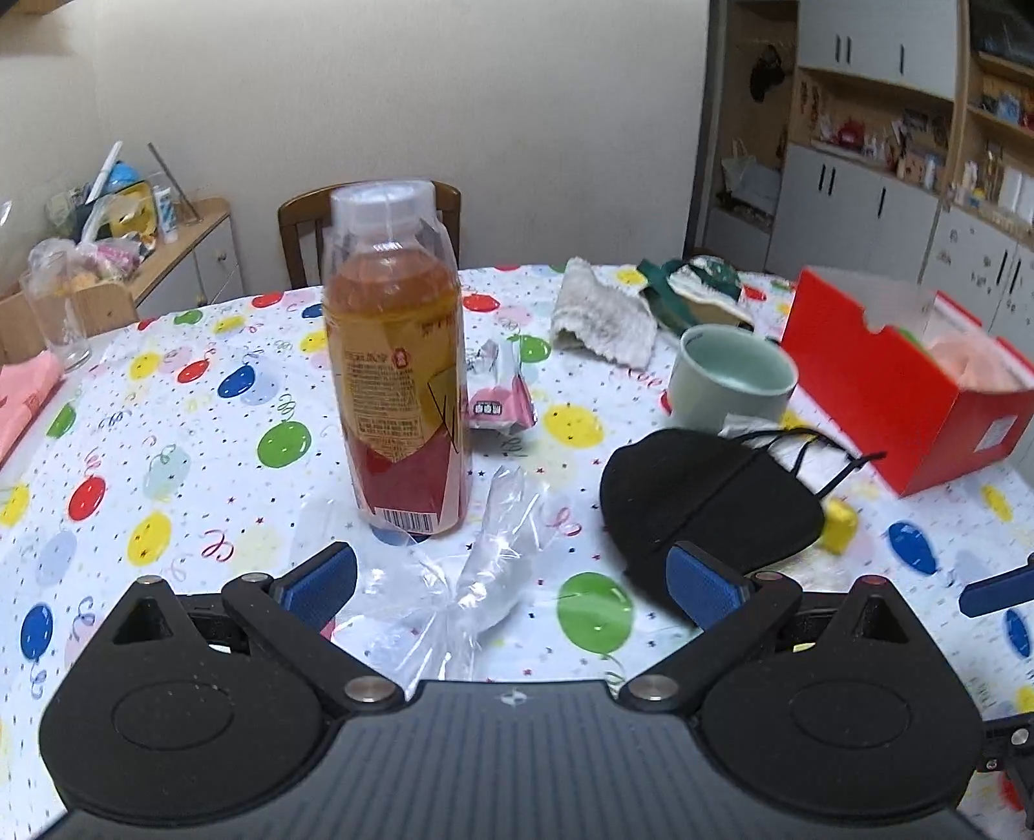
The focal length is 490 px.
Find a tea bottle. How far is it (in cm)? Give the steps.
Position in the image: (400, 395)
Opposite edges: (330, 363), (463, 355)
Apparent span = √((463 − 330)² + (363 − 355)²) = 133 px
Actual span ≈ 6.2 cm
Distance from the camera = focal length × actual span / apparent span = 490 × 6.2 / 133 = 22.8 cm
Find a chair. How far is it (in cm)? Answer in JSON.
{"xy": [291, 239], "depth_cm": 102.1}
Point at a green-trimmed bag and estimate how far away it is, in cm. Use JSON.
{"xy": [702, 291], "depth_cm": 47.2}
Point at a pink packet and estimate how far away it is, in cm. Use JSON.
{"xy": [501, 395], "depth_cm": 31.0}
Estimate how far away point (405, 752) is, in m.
0.046
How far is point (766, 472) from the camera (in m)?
0.259
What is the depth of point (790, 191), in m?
2.070
